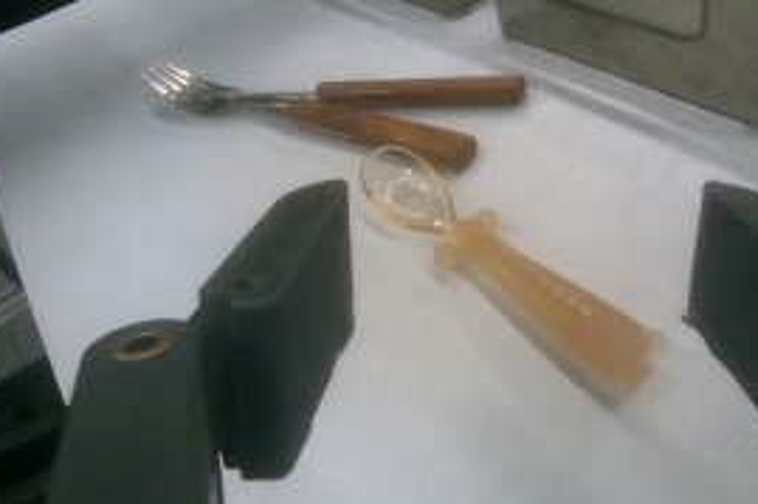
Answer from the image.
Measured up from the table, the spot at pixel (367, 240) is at 0 mm.
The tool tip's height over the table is 84 mm.
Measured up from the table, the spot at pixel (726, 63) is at 27 mm.
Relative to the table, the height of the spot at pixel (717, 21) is 43 mm.
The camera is 167 mm above the table.
